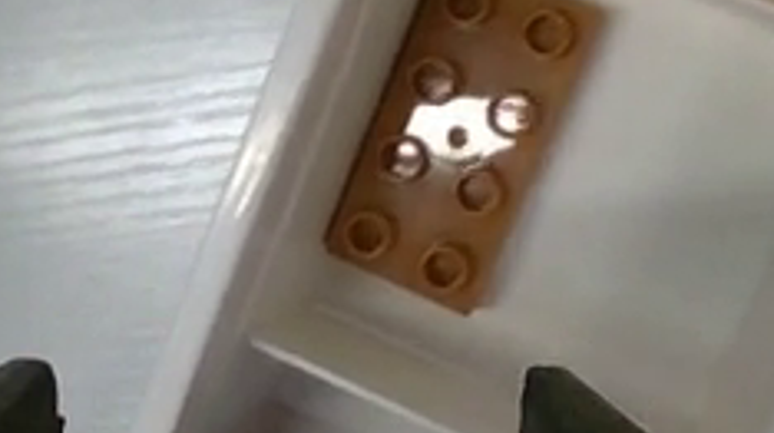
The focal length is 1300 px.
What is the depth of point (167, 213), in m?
0.281
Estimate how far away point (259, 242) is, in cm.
22.1
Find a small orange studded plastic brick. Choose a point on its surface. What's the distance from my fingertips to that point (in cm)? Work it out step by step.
Where the fingertips would meet: pixel (282, 395), depth ≈ 14.9 cm
Small orange studded plastic brick: pixel (497, 47), depth ≈ 24.6 cm
Ahead = object depth - fingertip depth = 24.6 - 14.9 = 9.7 cm
Right of the fingertips ≈ 3.7 cm
Down from the fingertips ≈ -5.3 cm
Distance = √(ahead² + right² + down²) = √(9.7² + 3.7² + (-5.3)²) = 11.7 cm
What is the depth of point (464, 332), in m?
0.262
